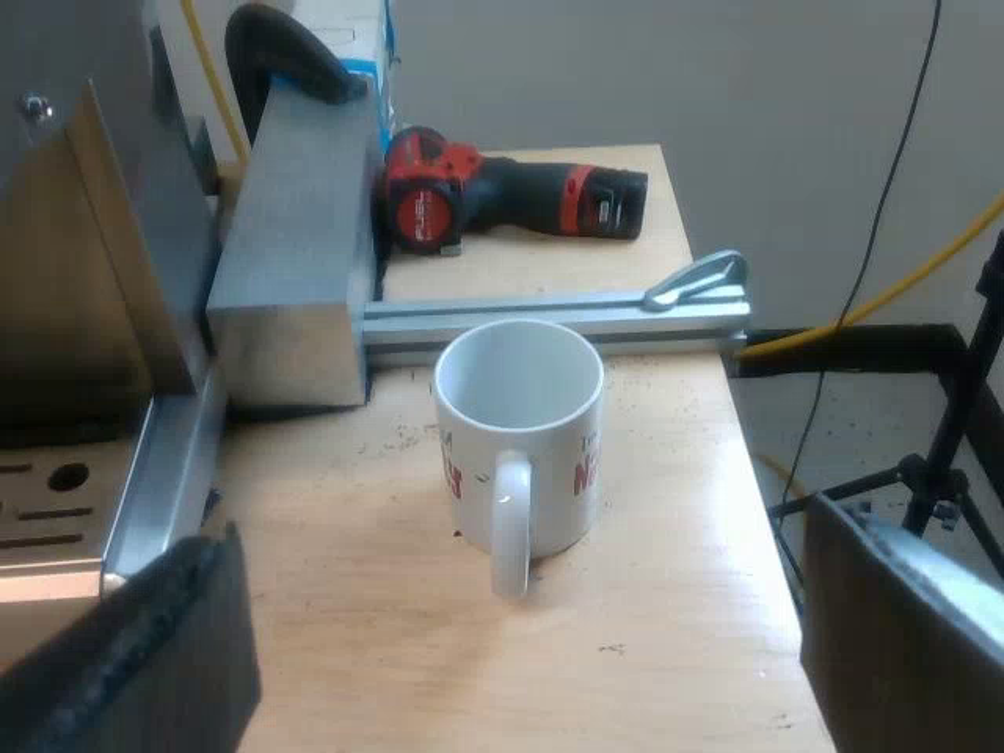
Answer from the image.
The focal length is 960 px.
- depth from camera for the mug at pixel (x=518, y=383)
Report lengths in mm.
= 494
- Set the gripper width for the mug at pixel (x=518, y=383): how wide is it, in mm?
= 74
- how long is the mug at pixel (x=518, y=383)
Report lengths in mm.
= 136
